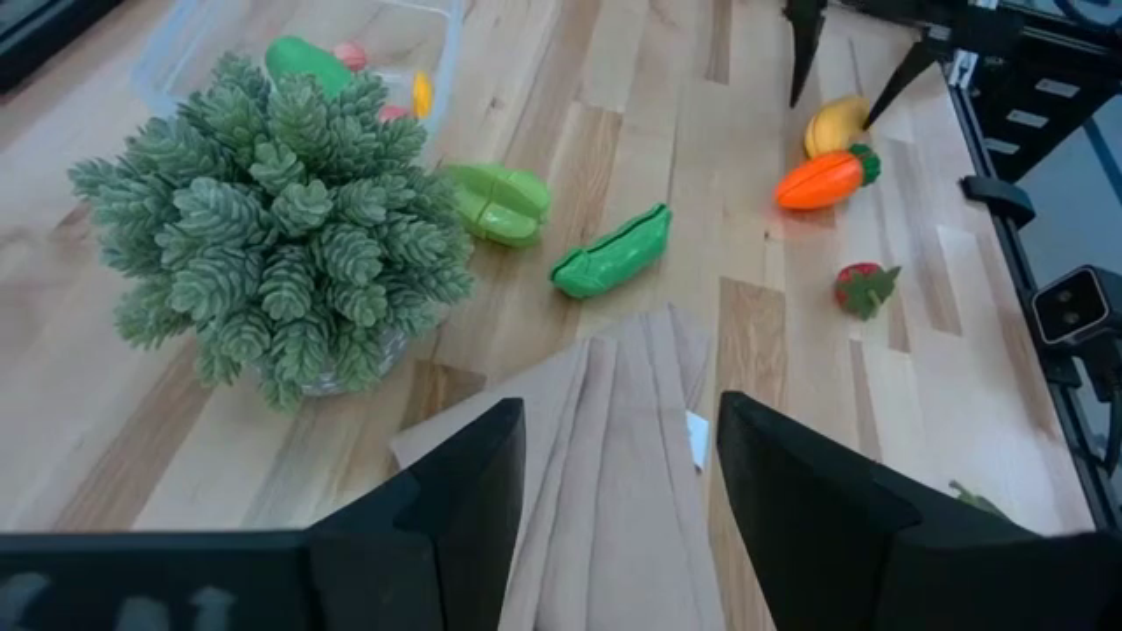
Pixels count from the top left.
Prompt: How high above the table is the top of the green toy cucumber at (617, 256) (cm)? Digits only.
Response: 3.1

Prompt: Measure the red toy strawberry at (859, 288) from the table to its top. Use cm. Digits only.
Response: 3.2

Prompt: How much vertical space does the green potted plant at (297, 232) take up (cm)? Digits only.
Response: 14.7

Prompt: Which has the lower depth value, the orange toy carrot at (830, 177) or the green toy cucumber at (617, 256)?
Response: green toy cucumber

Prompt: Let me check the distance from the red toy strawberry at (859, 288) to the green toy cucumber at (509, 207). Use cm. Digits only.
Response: 23.4

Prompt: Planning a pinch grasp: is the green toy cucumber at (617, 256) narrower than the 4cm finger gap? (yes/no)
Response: Yes

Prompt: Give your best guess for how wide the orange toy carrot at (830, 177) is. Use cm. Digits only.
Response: 3.7

